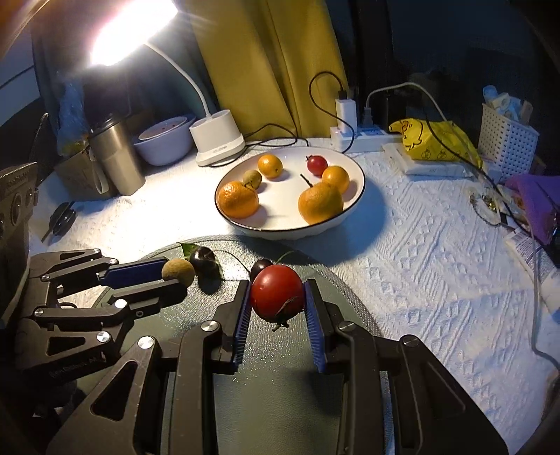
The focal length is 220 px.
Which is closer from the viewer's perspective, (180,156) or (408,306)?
(408,306)

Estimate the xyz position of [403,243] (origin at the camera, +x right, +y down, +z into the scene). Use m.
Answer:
(0.118, 0.012, 0.178)

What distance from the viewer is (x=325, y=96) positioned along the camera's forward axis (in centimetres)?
31.2

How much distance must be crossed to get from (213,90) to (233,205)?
0.310 meters

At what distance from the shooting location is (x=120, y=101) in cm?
34.1

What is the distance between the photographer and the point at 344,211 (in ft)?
0.592

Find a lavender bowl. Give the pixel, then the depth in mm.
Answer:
(165,144), 354 mm

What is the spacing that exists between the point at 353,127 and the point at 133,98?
1.647ft

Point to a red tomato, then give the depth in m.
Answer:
(277, 292), 0.103 m

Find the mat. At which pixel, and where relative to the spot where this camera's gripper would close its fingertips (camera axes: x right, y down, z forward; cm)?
(280,385), offset (0.1, 6.4, -1.5)

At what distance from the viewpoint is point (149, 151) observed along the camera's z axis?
0.351 m

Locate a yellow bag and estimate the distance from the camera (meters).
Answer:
(431,138), 0.209 meters

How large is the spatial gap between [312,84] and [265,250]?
0.292 metres

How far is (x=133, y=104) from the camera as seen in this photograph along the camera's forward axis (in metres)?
0.372

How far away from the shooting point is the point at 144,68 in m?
0.329

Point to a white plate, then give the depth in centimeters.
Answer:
(290, 232), 17.8 centimeters

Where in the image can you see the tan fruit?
(178, 272)

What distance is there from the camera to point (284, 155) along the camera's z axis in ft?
0.976

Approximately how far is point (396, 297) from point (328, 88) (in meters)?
0.327

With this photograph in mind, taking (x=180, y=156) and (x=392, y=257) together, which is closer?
(x=392, y=257)

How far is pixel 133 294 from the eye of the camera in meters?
0.097

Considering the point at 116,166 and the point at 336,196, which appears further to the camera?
the point at 116,166

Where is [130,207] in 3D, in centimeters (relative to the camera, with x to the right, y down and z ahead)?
(-25.8, -3.9, 31.6)
